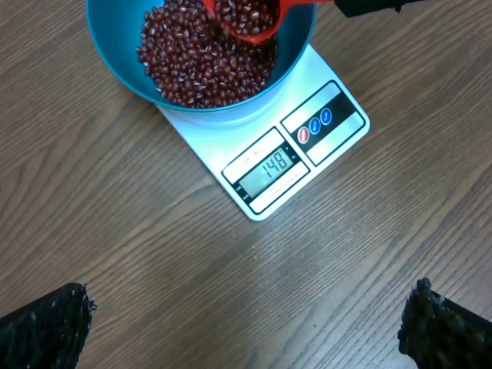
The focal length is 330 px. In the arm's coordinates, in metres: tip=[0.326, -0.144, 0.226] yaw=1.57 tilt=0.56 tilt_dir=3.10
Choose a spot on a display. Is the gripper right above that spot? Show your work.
Display: at (277, 163)
Spot straight below the gripper: (245, 245)
Offset right in the image ≈ 0.029 m
Offset up in the image ≈ 0.078 m
Image right, in the arm's axes = (cos(yaw), sin(yaw)) = (cos(1.57), sin(1.57)) = (0.001, 1.000)
Image up, in the arm's axes = (-sin(yaw), cos(yaw)) = (-1.000, 0.001)
Move = offset right · image right + offset up · image up = 0.029 · (0.001, 1.000) + 0.078 · (-1.000, 0.001) = (-0.078, 0.029) m
Goal = tip + move = (0.326, -0.144) + (-0.078, 0.029) = (0.248, -0.115) m
Distance to move = √((-0.078)² + 0.029²) = 0.083 m
Lined up (within 0.02 m)? 0.083 ≥ 0.02, so no
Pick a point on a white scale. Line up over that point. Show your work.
White scale: at (265, 144)
Spot straight below the gripper: (245, 245)
Offset right in the image ≈ 0.018 m
Offset up in the image ≈ 0.096 m
Image right, in the arm's axes = (cos(yaw), sin(yaw)) = (cos(1.57), sin(1.57)) = (0.001, 1.000)
Image up, in the arm's axes = (-sin(yaw), cos(yaw)) = (-1.000, 0.001)
Move = offset right · image right + offset up · image up = 0.018 · (0.001, 1.000) + 0.096 · (-1.000, 0.001) = (-0.096, 0.018) m
Goal = tip + move = (0.326, -0.144) + (-0.096, 0.018) = (0.230, -0.126) m
Distance to move = √((-0.096)² + 0.018²) = 0.098 m
Lined up before the move (within 0.02 m)? 0.098 ≥ 0.02, so no
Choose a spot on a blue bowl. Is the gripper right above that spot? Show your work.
Blue bowl: at (115, 15)
Spot straight below the gripper: (245, 245)
Offset right in the image ≈ -0.105 m
Offset up in the image ≈ 0.184 m
Image right, in the arm's axes = (cos(yaw), sin(yaw)) = (cos(1.57), sin(1.57)) = (0.001, 1.000)
Image up, in the arm's axes = (-sin(yaw), cos(yaw)) = (-1.000, 0.001)
Move = offset right · image right + offset up · image up = -0.105 · (0.001, 1.000) + 0.184 · (-1.000, 0.001) = (-0.184, -0.105) m
Goal = tip + move = (0.326, -0.144) + (-0.184, -0.105) = (0.142, -0.249) m
Distance to move = √((-0.184)² + (-0.105)²) = 0.212 m
Lined up (within 0.02 m)? 0.212 ≥ 0.02, so no
